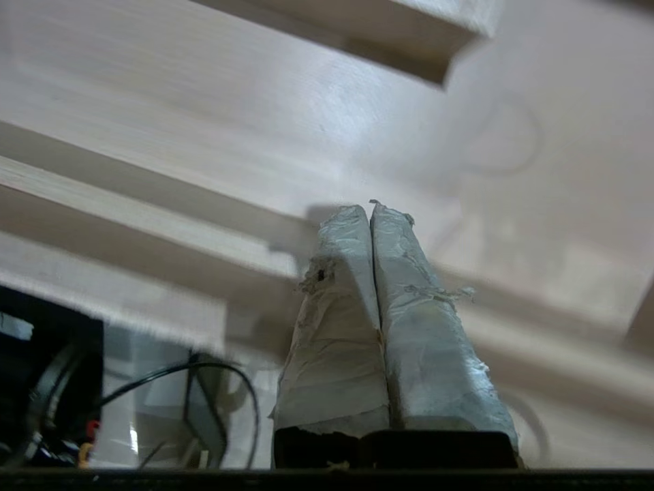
1. If I'm looking through this camera, how far away is the point at [246, 455]? Reply in plain English.
The z-distance from the camera to the point at [246, 455] is 48 cm.
2. How far from the camera would you say the point at [547, 193] is? Reply in plain English.
By my estimate, the point at [547, 193] is 39 cm from the camera.
3. Can you tell how far the point at [202, 191] is from the camera? Reply in plain English.
The point at [202, 191] appears at a camera distance of 39 cm.
4. Report the depth value at the point at [516, 64]. Reply in plain English.
The camera's distance to the point at [516, 64] comes out to 37 cm.
5. what's the real distance the point at [246, 455] to the point at [598, 330]
Reply in plain English.
Measured in 3D, the distance from the point at [246, 455] to the point at [598, 330] is 38 cm.
6. Give me the depth of the point at [553, 270]. Reply in plain English.
The distance from the camera to the point at [553, 270] is 40 cm.
